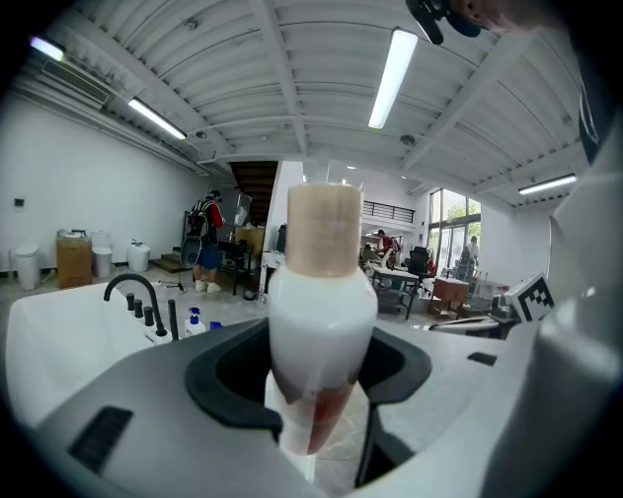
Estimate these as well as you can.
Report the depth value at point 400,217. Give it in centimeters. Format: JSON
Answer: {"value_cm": 640.1}
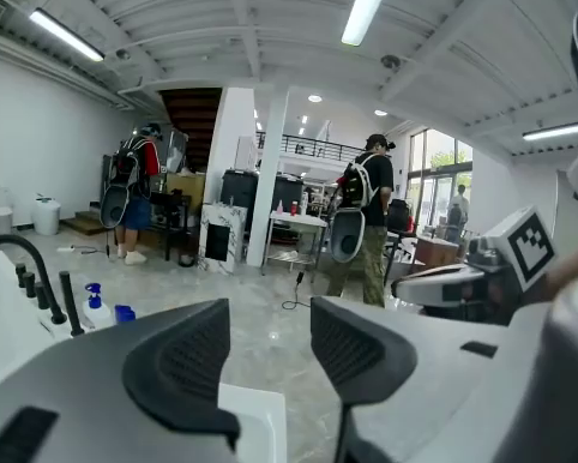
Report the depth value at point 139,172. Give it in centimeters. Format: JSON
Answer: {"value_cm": 153.5}
